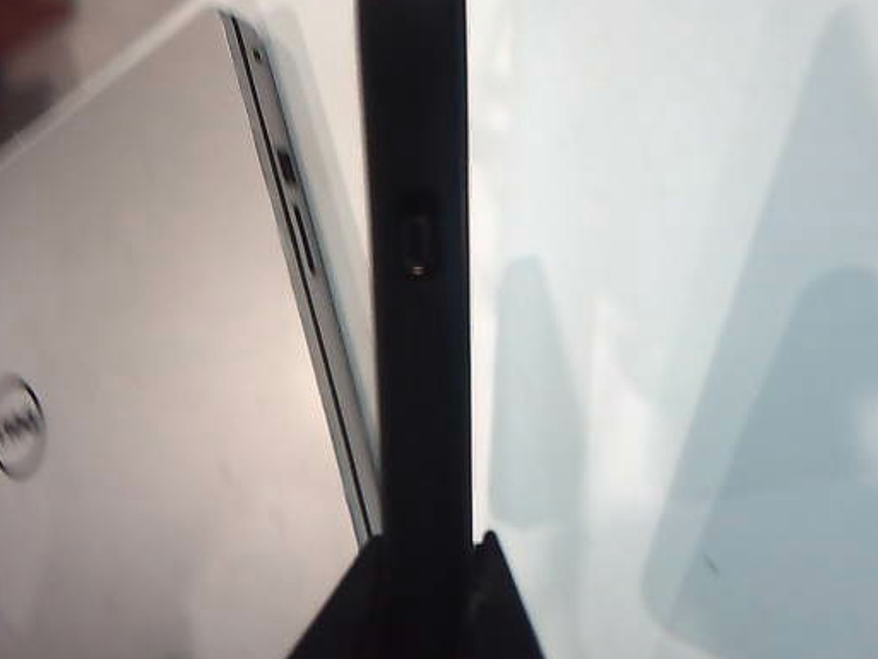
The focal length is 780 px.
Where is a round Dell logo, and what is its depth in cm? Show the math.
Position in the image: (12, 413)
Edges: (15, 379), (15, 478)
Size in the image = 478 - 379 = 99 px
Actual size ≈ 4.0 cm
Distance from the camera = focal length × actual size / size in the image = 780 × 4.0 / 99 = 31.5 cm
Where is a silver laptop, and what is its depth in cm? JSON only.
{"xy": [168, 481], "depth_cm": 27.5}
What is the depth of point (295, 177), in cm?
27.0
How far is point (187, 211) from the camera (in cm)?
27.4
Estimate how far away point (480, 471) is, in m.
0.236
